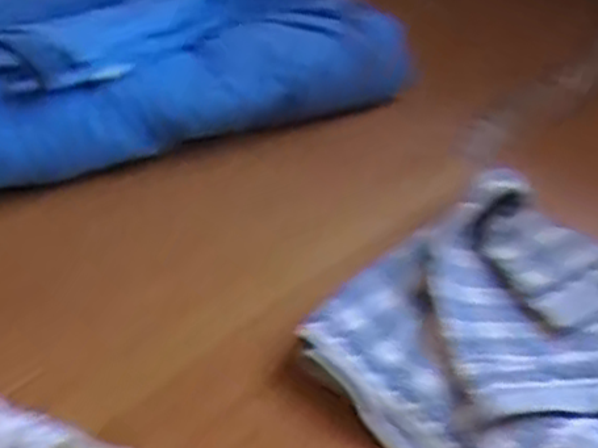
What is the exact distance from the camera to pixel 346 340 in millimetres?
671

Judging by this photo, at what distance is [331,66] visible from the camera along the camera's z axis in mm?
897

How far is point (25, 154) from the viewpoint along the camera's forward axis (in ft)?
2.53

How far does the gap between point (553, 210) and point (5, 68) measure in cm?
61.3

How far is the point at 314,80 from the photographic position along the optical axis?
890 millimetres

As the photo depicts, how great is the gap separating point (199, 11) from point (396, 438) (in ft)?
1.63

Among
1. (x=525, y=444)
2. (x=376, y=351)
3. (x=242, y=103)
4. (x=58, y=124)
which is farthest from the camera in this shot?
(x=242, y=103)

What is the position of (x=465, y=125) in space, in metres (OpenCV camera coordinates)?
(0.164, -0.097, 0.870)

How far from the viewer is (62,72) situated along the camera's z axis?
780 millimetres

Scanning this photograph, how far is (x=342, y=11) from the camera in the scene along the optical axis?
3.094 feet

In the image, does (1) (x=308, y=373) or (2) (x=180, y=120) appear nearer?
(1) (x=308, y=373)

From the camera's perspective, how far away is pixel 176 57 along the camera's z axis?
86.0 cm

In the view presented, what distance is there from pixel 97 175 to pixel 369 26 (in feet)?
1.04

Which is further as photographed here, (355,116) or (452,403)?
(355,116)

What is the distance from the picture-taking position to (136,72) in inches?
32.40

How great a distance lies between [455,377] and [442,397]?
1.9 cm

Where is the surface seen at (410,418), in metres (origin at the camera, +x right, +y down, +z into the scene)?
(0.079, 0.137, 0.636)

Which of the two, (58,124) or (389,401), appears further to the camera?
(58,124)

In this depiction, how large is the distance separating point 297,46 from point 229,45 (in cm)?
7.0

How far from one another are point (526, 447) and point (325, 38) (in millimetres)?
483

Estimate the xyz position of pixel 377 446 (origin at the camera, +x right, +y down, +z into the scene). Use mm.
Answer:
(55, 153, 624)

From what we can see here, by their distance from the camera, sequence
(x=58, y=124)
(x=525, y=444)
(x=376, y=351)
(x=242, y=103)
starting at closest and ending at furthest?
1. (x=525, y=444)
2. (x=376, y=351)
3. (x=58, y=124)
4. (x=242, y=103)

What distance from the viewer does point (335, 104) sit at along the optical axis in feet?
2.95
